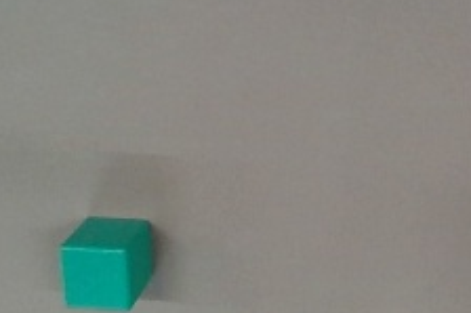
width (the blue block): 0.064 m
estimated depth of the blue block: 0.570 m
